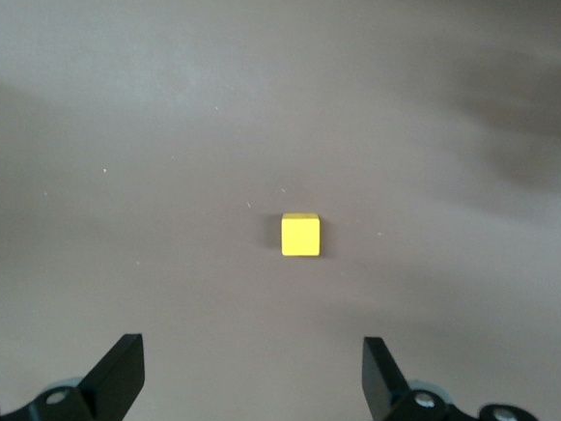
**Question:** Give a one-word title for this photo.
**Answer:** Cube

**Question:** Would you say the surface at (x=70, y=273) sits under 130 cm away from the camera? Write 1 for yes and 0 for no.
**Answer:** 1

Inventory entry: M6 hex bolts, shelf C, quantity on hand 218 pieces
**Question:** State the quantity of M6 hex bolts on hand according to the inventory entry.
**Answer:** 218 pieces

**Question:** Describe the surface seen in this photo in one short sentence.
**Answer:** It is a plain, smooth grey surface with a few tiny white specks.

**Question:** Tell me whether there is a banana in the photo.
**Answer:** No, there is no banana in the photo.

